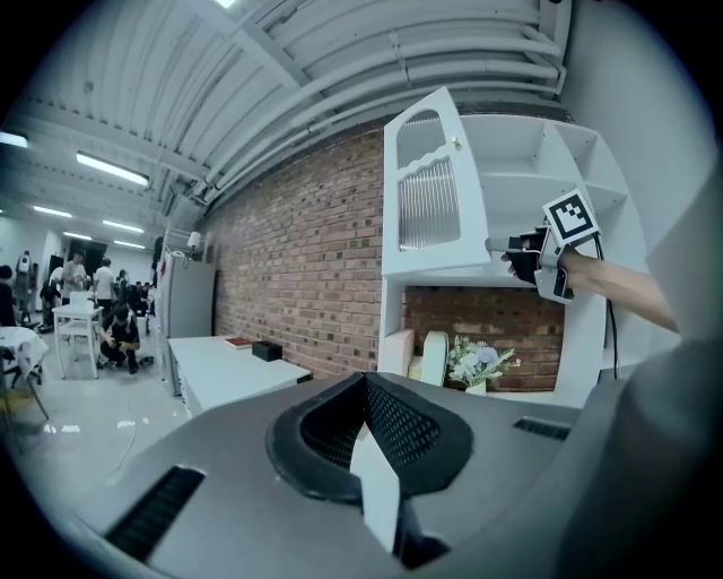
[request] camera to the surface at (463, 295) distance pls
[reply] approx. 67.8 cm
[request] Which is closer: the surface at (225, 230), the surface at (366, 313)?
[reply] the surface at (366, 313)
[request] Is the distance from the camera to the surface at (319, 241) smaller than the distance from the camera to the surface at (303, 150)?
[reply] yes
